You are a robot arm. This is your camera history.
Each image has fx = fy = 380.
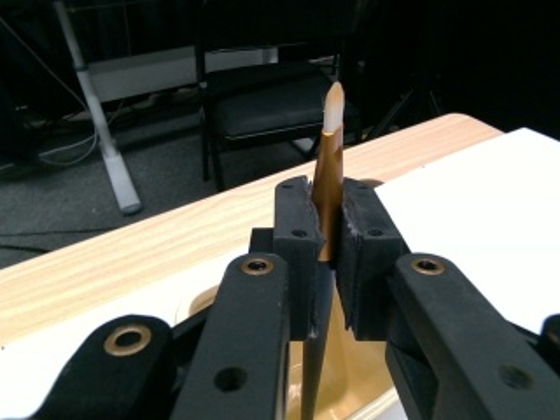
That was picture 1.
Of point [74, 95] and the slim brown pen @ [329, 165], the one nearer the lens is the slim brown pen @ [329, 165].
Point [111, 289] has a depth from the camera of 32.4 centimeters.
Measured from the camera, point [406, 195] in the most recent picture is 37.8 centimeters away.
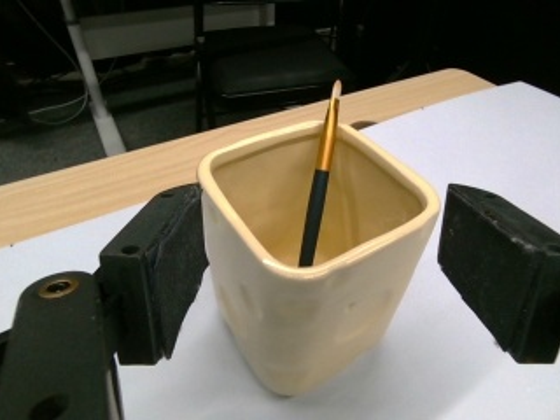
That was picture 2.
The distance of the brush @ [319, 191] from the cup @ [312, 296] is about 6.6 centimeters.
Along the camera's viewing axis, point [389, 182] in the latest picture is 17.0 centimeters out.
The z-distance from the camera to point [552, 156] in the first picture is 42.7 centimeters.
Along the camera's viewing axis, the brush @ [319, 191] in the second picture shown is 18.1 centimeters out.
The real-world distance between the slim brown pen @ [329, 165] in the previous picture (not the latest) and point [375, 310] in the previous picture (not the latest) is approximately 3.7 centimeters.
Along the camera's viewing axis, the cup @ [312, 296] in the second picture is 12.8 centimeters out.
